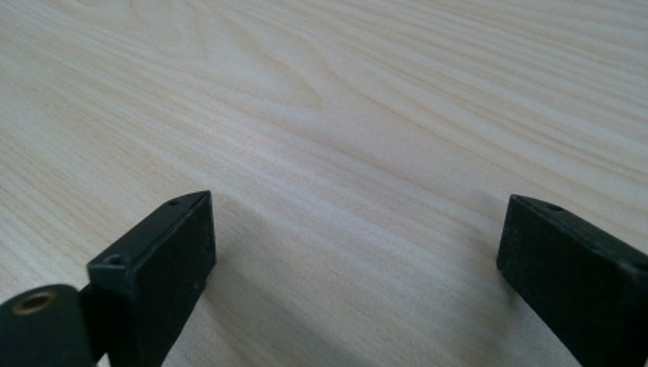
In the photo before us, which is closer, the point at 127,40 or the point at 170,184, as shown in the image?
the point at 170,184

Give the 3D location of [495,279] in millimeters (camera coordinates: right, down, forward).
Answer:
(52, 29, 99)

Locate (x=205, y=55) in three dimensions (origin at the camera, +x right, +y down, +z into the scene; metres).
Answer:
(-0.051, -0.055, 0.142)

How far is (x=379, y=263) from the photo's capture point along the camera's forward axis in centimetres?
10.1

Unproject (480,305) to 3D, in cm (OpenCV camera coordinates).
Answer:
(4.5, 3.5, 9.5)

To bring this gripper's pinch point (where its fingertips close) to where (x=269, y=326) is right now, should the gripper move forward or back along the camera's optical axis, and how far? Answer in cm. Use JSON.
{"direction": "back", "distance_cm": 2.0}

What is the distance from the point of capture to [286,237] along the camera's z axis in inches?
4.11

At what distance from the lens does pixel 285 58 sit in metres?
0.142

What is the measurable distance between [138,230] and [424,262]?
3.05 inches

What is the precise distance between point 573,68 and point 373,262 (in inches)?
4.84

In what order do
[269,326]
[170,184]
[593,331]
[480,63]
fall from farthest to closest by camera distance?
[480,63]
[170,184]
[269,326]
[593,331]

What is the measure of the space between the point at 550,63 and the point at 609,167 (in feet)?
0.171

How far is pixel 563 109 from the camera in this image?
13.0cm

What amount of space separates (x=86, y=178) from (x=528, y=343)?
0.483 feet

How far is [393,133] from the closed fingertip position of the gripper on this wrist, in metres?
0.032

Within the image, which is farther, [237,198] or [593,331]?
[237,198]

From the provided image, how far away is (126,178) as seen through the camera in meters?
0.114

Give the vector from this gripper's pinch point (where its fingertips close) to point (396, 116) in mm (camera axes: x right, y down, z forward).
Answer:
(19, -32, 15)

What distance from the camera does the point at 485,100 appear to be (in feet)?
0.432

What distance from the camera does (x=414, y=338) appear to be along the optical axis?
0.298 ft

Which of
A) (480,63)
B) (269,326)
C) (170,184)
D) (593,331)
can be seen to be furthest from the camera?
(480,63)

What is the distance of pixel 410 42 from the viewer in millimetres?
148

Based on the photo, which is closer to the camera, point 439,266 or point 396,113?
point 439,266

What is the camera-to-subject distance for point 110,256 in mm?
57

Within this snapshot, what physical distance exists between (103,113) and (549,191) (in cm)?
16.5

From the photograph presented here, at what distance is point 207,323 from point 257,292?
0.016m

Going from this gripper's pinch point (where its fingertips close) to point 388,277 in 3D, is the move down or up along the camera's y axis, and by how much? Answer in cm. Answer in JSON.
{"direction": "down", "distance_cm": 2.1}
